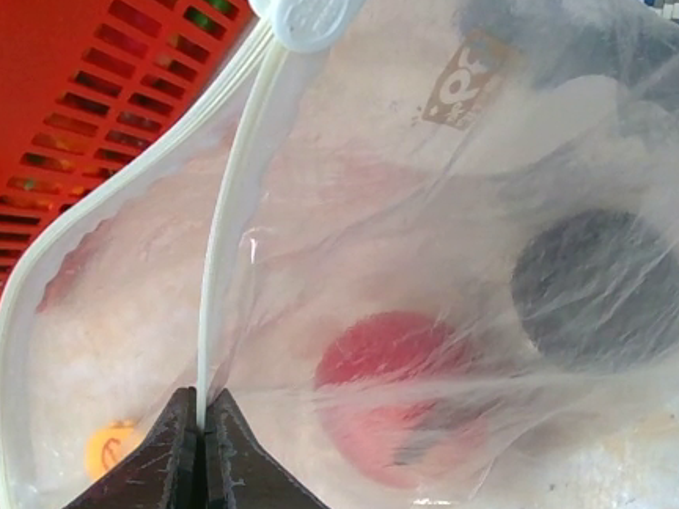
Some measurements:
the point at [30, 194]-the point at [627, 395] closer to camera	the point at [627, 395]
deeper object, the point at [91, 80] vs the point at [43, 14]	the point at [91, 80]
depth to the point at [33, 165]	39.9 centimeters
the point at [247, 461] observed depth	9.8 centimeters
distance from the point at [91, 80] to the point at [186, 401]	32.0 centimeters
